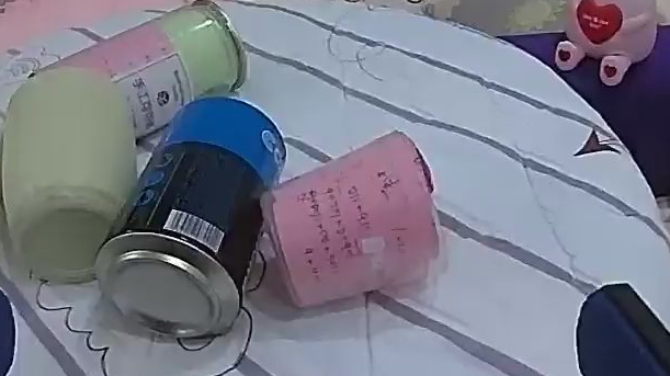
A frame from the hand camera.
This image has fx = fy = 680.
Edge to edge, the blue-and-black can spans 5.7cm.
